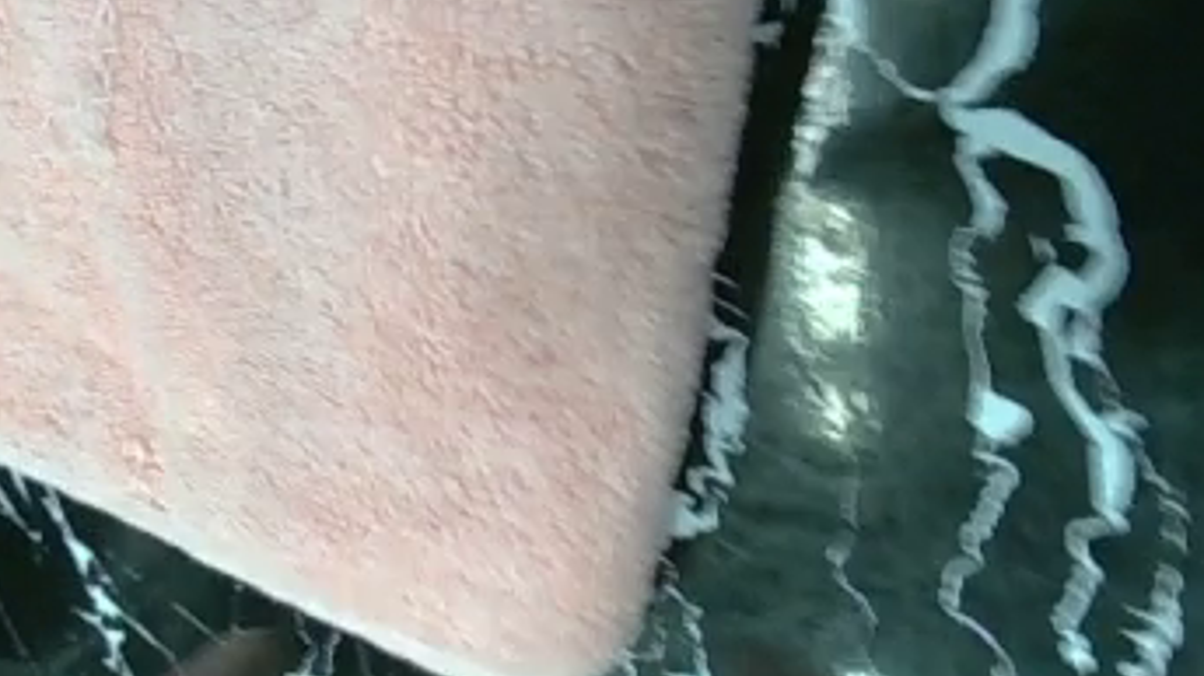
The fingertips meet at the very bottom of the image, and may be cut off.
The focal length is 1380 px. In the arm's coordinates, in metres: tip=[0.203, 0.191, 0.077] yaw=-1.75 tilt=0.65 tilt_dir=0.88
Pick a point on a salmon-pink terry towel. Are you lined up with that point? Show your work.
Salmon-pink terry towel: at (194, 54)
Where the gripper would land, going straight down: (774, 399)
Offset right in the picture: about -0.078 m
Offset up in the picture: about 0.046 m
Picture right, in the arm's axes = (cos(yaw), sin(yaw)) = (cos(-1.75), sin(-1.75)) = (-0.178, -0.984)
Picture up, in the arm's axes = (-sin(yaw), cos(yaw)) = (0.984, -0.178)
Move = offset right * picture right + offset up * picture up = -0.078 * (-0.178, -0.984) + 0.046 * (0.984, -0.178) = (0.059, 0.069) m
New position = tip + move = (0.203, 0.191) + (0.059, 0.069) = (0.262, 0.260) m
Distance to move = sqrt(0.059^2 + 0.069^2) = 0.091 m
Lined up (within 0.02 m)? 0.091 >= 0.02, so no
